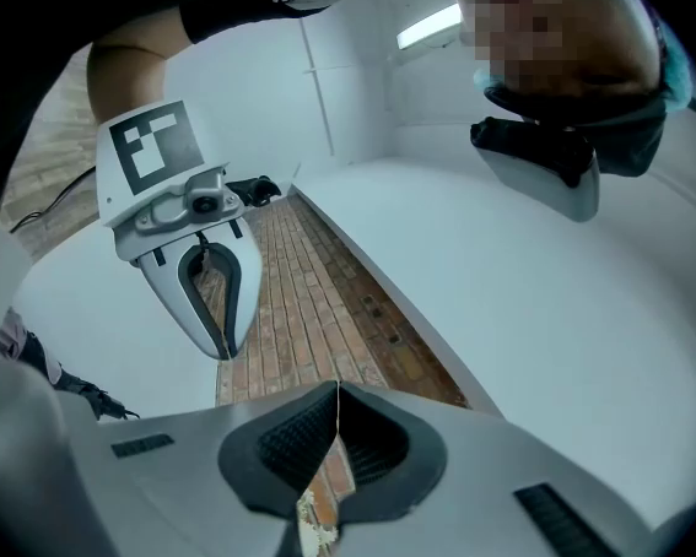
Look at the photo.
Depth to the spot at x=172, y=368, please. Answer in cm.

Roughly 35.0 centimetres

How do the spot at x=365, y=258 and the spot at x=314, y=144 compare, which is closer to the camera?

The spot at x=365, y=258

Identify whichever of the spot at x=503, y=284 and the spot at x=394, y=147 lies farther from the camera.

The spot at x=394, y=147

Which is the more distant of the spot at x=496, y=323 and the spot at x=479, y=209?

The spot at x=479, y=209

